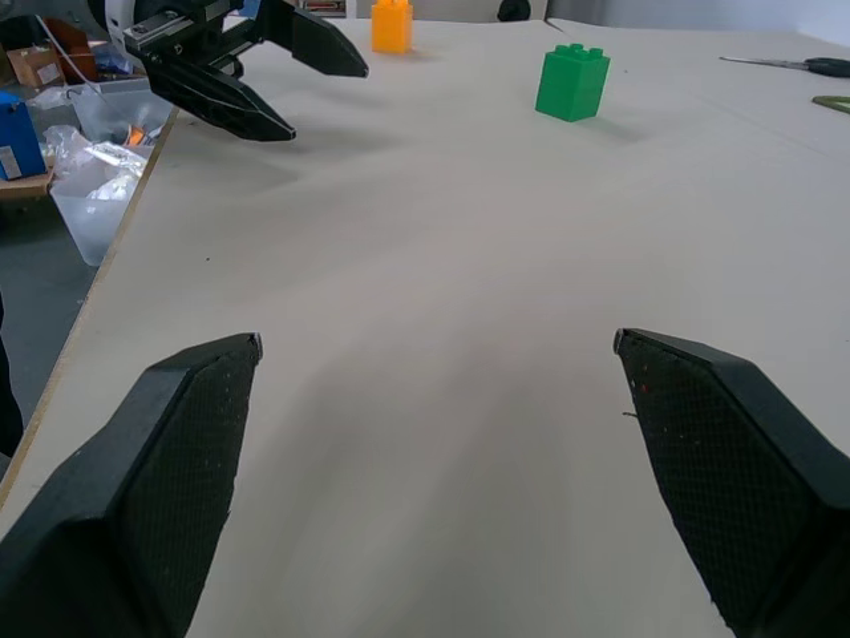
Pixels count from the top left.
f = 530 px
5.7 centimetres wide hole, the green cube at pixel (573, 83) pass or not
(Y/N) Y
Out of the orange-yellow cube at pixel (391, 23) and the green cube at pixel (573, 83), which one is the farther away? orange-yellow cube
